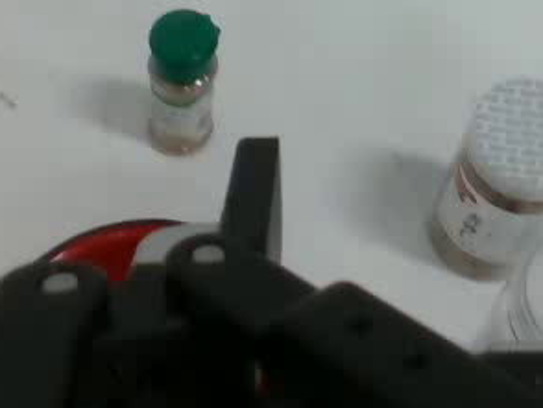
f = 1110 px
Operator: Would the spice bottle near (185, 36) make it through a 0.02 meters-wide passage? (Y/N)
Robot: N
